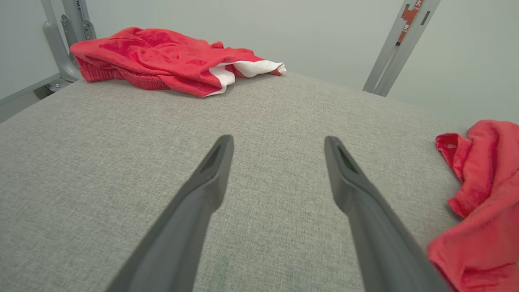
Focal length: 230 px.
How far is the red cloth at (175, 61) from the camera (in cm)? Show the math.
Real size ~ 25.2 cm
Opposite edges: (71, 48), (259, 73)
Size in the image = sqrt((259 - 71)**2 + (73 - 48)**2) = 190 px
Distance = focal length * real size / size in the image = 230 * 25.2 / 190 = 30.5 cm
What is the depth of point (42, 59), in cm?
66.6
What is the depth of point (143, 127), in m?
0.237
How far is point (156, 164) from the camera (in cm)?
20.4
